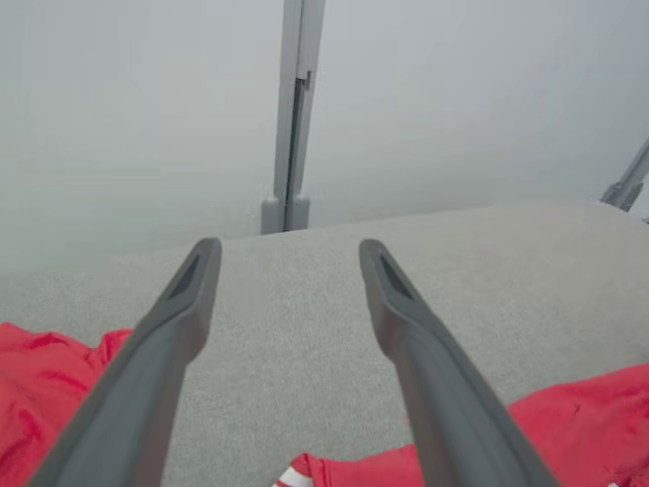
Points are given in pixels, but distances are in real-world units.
<question>Give me the direct distance from the spot at pixel x=424, y=150 to the spot at pixel x=502, y=73.</question>
<answer>8.8 in</answer>
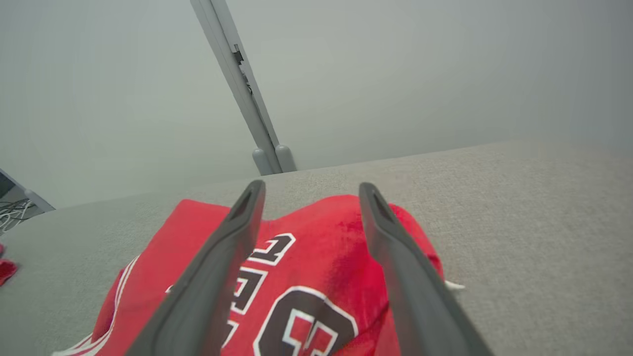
<question>Give me the direct distance from the spot at pixel x=188, y=180 to the spot at pixel x=138, y=94.</question>
<answer>11.1 in</answer>
